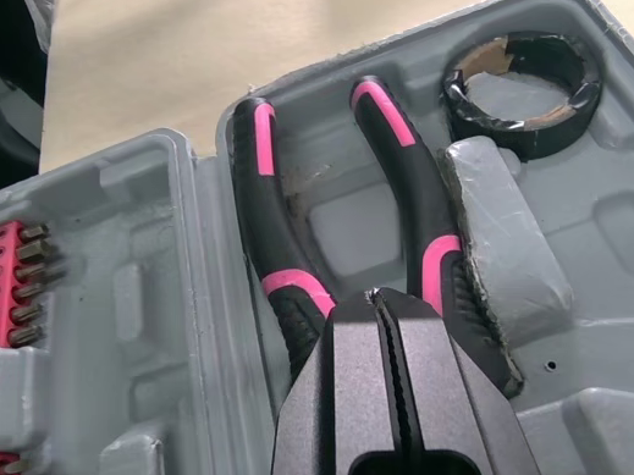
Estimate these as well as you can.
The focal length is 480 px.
**Question:** In this picture, how far from the camera is the spot at pixel (x=159, y=290) in cm? Use a full sentence.
**Answer:** The spot at pixel (x=159, y=290) appears at a camera distance of 14.9 cm.

**Question:** In this picture, how far from the camera is the spot at pixel (x=437, y=351) in cm? Use a full sentence.
**Answer:** The spot at pixel (x=437, y=351) appears at a camera distance of 7.0 cm.

**Question:** Can you see whether the spot at pixel (x=517, y=269) or the spot at pixel (x=9, y=347) is farther from the camera? Use a full sentence.
**Answer:** Given the spot at pixel (x=517, y=269) and the spot at pixel (x=9, y=347), the farther one from the lens is the spot at pixel (x=9, y=347).

**Question:** How far away does the spot at pixel (x=455, y=368) sit from the point where this was shot in cm? Use a full sentence.
**Answer:** Along the camera's viewing axis, the spot at pixel (x=455, y=368) is 6.7 cm out.

